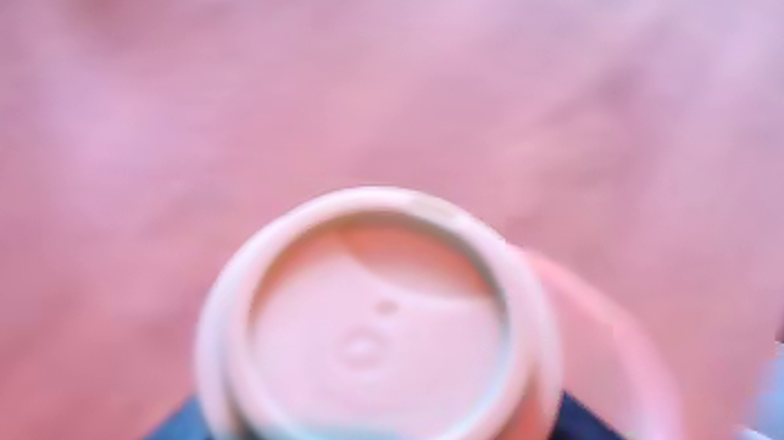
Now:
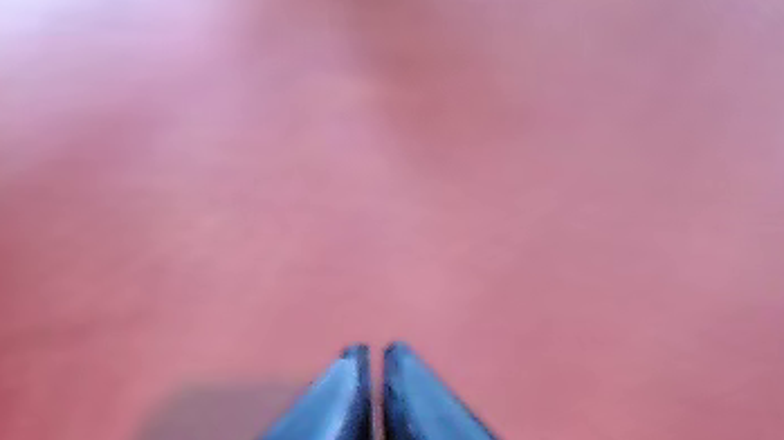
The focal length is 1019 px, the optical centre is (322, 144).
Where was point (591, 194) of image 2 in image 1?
[268, 72]
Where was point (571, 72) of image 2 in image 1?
out of view
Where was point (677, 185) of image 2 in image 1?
[343, 67]
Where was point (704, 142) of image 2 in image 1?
[369, 35]
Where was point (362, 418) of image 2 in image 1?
on the gripper
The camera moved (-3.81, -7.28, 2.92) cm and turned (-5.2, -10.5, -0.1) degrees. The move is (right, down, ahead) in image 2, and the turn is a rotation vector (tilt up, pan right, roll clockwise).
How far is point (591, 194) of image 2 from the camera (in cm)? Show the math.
Match in image 1: (268, 72)
Lens distortion: small
Corrected for the turn = (268, 72) rotated by (5.2, 10.5, 0.1) degrees = (456, -23)
Parallax in y = -23 - 194 = -217 px
Pixels from centre = -23 - 144 = -167 px
Depth = (focal length × move down - pixels from centre × move ahead) / parallax = (1019 × (-7.28) - (-167) × 2.92) / (-217) = (-7418.32 - (-487.64)) / (-217) = -6930.68 / (-217) = 31.9 cm
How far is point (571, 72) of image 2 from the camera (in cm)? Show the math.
Match in image 1: out of view, so can't triangulate
Estimated depth ≈ 34.8 cm
